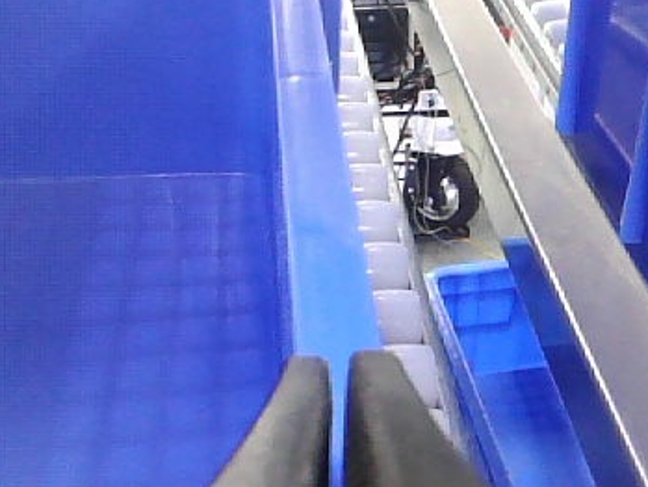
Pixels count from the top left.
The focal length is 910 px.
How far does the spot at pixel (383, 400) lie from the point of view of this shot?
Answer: Around 102 mm.
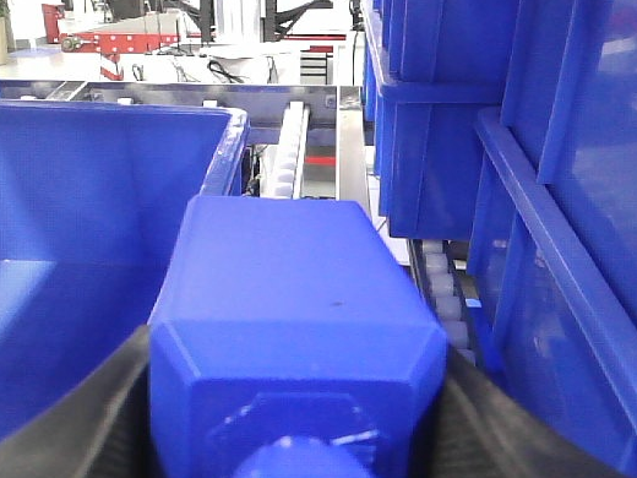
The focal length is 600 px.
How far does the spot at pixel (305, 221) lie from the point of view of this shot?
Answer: Around 140 mm.
